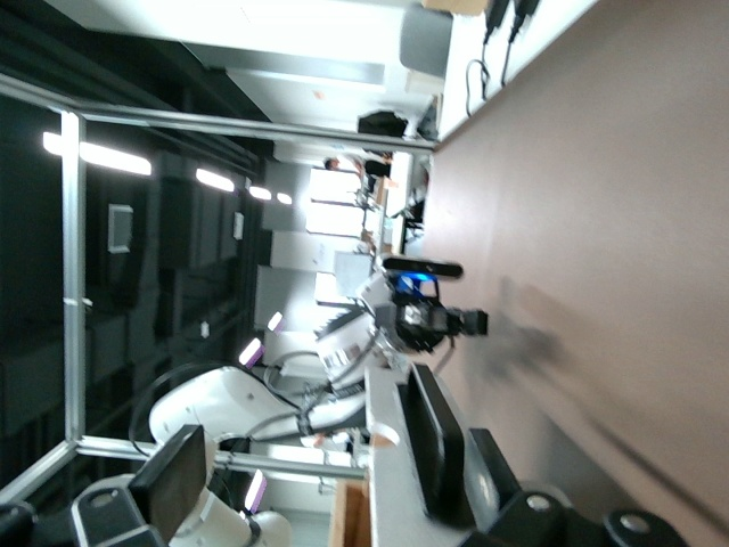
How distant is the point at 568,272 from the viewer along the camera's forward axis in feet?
1.417

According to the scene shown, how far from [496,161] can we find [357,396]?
0.430 m

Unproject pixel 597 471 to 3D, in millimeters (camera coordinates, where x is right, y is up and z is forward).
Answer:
(184, -157, 349)

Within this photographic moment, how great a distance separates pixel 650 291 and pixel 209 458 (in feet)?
2.186

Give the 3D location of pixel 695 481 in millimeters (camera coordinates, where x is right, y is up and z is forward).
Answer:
(188, -118, 251)

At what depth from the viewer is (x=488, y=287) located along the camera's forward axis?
2.262 ft

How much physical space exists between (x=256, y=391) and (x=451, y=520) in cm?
53.6

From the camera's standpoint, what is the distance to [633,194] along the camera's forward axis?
0.337 meters

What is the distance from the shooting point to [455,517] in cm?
21.1

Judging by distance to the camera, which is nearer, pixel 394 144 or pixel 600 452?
pixel 600 452

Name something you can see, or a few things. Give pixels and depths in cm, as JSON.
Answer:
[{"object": "white panel", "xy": [393, 467], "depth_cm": 24.6}]

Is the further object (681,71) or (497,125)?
(497,125)

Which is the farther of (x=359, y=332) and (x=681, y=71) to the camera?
(x=359, y=332)

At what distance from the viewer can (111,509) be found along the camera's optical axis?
10.2cm

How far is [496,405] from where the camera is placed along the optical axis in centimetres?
60.1

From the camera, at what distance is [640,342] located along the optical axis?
31.2 centimetres

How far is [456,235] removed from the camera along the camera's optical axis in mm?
964

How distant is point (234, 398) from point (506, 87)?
646 mm
